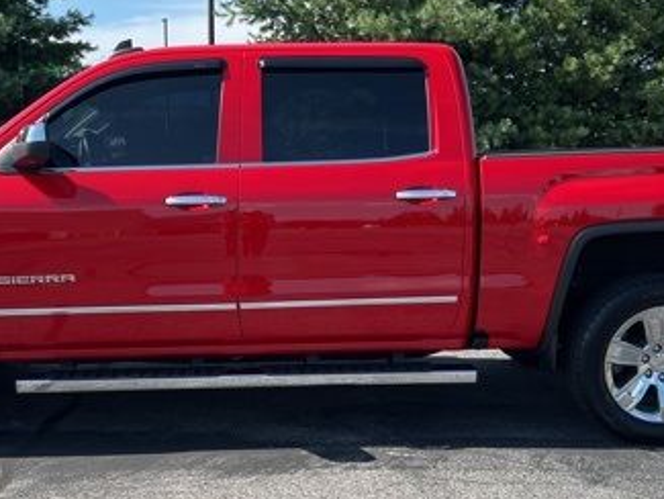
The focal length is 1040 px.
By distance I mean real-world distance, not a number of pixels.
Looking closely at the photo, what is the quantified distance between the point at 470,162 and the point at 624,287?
105 centimetres

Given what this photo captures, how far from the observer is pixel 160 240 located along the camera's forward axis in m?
5.08

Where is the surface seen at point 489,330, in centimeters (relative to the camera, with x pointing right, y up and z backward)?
(81, -42, -535)

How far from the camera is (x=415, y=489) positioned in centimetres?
468

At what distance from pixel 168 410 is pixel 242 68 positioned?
2.11m

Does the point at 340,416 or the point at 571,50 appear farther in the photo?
the point at 571,50

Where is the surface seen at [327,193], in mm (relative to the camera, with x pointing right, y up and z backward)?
(-22, 274, -5133)

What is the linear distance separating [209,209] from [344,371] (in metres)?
1.06

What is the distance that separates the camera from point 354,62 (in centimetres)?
546

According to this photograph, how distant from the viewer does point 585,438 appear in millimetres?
5562

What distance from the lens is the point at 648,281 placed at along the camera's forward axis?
5.43 metres

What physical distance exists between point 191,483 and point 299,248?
1.25m

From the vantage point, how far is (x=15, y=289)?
5.04 metres

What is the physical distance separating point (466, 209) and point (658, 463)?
5.15ft

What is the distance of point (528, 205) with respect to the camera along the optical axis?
521cm

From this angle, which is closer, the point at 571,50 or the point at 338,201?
the point at 338,201

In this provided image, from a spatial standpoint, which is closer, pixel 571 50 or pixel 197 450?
pixel 197 450

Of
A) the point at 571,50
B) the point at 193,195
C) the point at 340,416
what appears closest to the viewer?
the point at 193,195

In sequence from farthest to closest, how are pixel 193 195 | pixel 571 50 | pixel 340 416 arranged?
pixel 571 50, pixel 340 416, pixel 193 195

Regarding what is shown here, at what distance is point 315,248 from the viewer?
16.9 ft

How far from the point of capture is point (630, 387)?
539cm

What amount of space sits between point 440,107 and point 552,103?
16.8 metres

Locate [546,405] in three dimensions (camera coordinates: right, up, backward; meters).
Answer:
(1.29, -0.94, -6.28)
